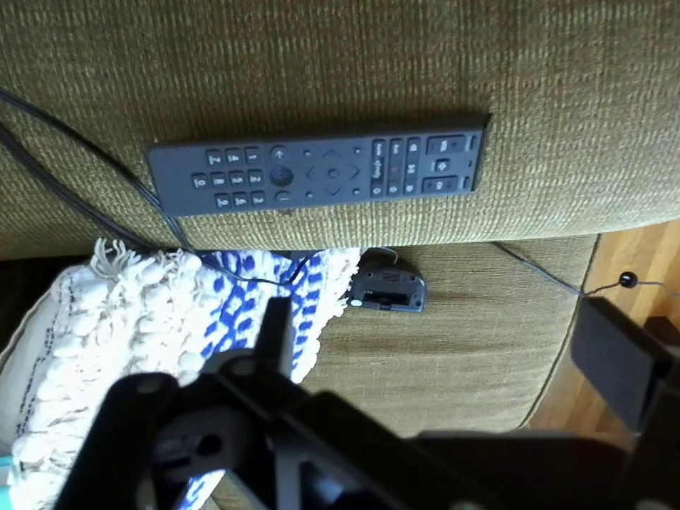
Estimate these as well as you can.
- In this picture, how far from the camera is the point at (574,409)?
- roughly 157.3 cm
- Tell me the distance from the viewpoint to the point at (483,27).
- roughly 26.2 cm
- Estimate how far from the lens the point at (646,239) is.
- roughly 121.1 cm
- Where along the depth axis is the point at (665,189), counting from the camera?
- roughly 32.4 cm
